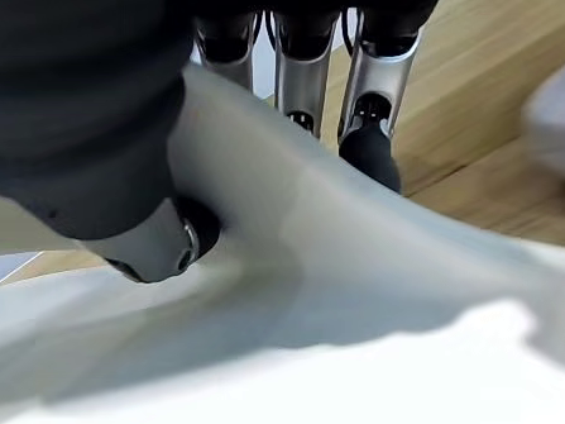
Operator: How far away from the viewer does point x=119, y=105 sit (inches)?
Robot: 2 inches
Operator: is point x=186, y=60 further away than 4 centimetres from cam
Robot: Yep
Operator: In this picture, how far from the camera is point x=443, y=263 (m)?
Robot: 0.11 metres
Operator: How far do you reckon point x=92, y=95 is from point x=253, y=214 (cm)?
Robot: 6 centimetres
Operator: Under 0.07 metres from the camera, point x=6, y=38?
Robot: Yep
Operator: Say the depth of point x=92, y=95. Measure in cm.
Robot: 5 centimetres
